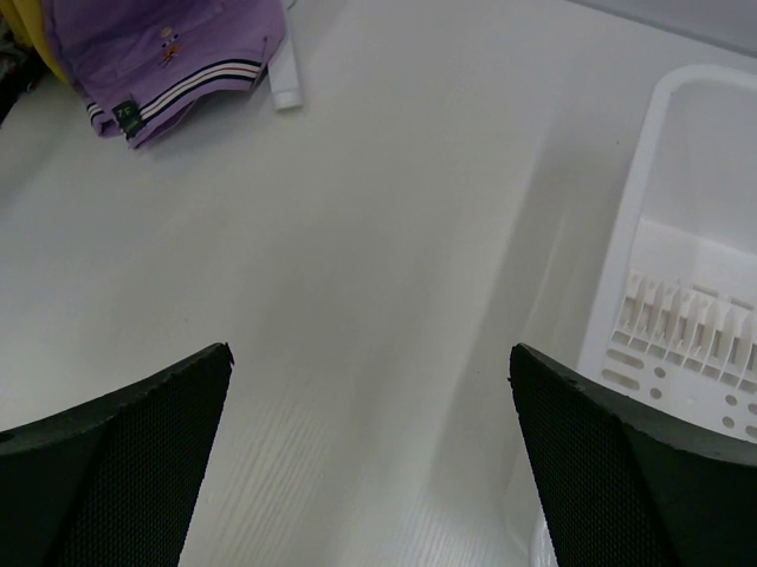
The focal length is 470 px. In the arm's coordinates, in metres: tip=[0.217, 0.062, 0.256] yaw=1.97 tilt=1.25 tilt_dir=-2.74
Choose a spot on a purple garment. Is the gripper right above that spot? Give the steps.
Purple garment: pixel (178, 53)
Where the gripper would land: (370, 422)
Gap right in the image ≈ -0.193 m
Gap up in the image ≈ 0.347 m
Image right, in the arm's axes = (cos(yaw), sin(yaw)) = (cos(1.97), sin(1.97)) = (-0.389, 0.921)
Image up, in the arm's axes = (-sin(yaw), cos(yaw)) = (-0.921, -0.389)
Move = gap right × image right + gap up × image up = -0.193 × (-0.389, 0.921) + 0.347 × (-0.921, -0.389) = (-0.245, -0.313) m
Goal = tip + move = (0.217, 0.062) + (-0.245, -0.313) = (-0.028, -0.251) m
Length of the move = √((-0.245)² + (-0.313)²) = 0.397 m
Lined up (within 0.02 m)? 0.397 ≥ 0.02, so no
